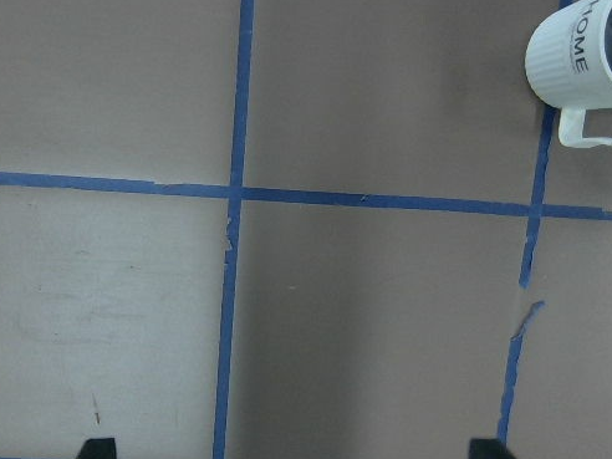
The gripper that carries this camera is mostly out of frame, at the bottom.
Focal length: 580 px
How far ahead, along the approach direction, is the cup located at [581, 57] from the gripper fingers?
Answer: roughly 230 millimetres
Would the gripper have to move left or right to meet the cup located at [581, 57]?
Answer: right
